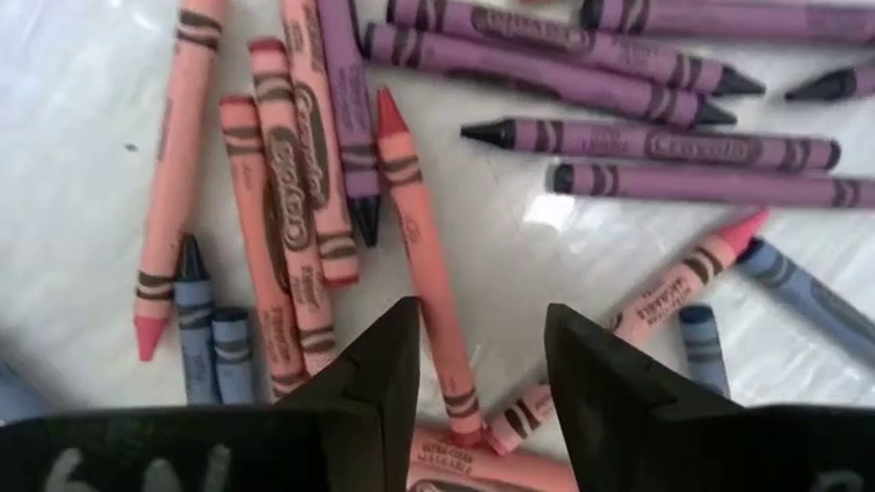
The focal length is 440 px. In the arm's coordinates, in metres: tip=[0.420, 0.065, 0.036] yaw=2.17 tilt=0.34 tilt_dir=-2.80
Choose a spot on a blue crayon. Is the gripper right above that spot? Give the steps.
Blue crayon: pixel (763, 261)
Where the gripper would land: (480, 321)
Offset right in the image ≈ 0.072 m
Offset up in the image ≈ 0.015 m
Image right, in the arm's axes = (cos(yaw), sin(yaw)) = (cos(2.17), sin(2.17)) = (-0.564, 0.826)
Image up, in the arm's axes = (-sin(yaw), cos(yaw)) = (-0.826, -0.564)
Move = offset right × image right + offset up × image up = 0.072 × (-0.564, 0.826) + 0.015 × (-0.826, -0.564) = (-0.053, 0.051) m
Goal = tip + move = (0.420, 0.065) + (-0.053, 0.051) = (0.367, 0.116) m
Length of the move = √((-0.053)² + 0.051²) = 0.074 m
Lined up (within 0.02 m)? 0.074 ≥ 0.02, so no
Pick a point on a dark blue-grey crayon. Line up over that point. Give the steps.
Dark blue-grey crayon: pixel (233, 334)
Where the gripper would land: (480, 321)
Offset right in the image ≈ -0.059 m
Offset up in the image ≈ -0.002 m
Image right, in the arm's axes = (cos(yaw), sin(yaw)) = (cos(2.17), sin(2.17)) = (-0.564, 0.826)
Image up, in the arm's axes = (-sin(yaw), cos(yaw)) = (-0.826, -0.564)
Move = offset right × image right + offset up × image up = -0.059 × (-0.564, 0.826) + (-0.002) × (-0.826, -0.564) = (0.035, -0.048) m
Goal = tip + move = (0.420, 0.065) + (0.035, -0.048) = (0.455, 0.017) m
Length of the move = √(0.035² + (-0.048)²) = 0.059 m
Lined up already (within 0.02 m)? 0.059 ≥ 0.02, so no
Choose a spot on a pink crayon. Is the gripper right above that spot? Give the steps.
Pink crayon: pixel (151, 299)
Where the gripper would land: (480, 321)
Offset right in the image ≈ -0.077 m
Offset up in the image ≈ 0.006 m
Image right, in the arm's axes = (cos(yaw), sin(yaw)) = (cos(2.17), sin(2.17)) = (-0.564, 0.826)
Image up, in the arm's axes = (-sin(yaw), cos(yaw)) = (-0.826, -0.564)
Move = offset right × image right + offset up × image up = -0.077 × (-0.564, 0.826) + 0.006 × (-0.826, -0.564) = (0.038, -0.067) m
Goal = tip + move = (0.420, 0.065) + (0.038, -0.067) = (0.458, -0.002) m
Length of the move = √(0.038² + (-0.067)²) = 0.077 m
Lined up (within 0.02 m)? 0.077 ≥ 0.02, so no
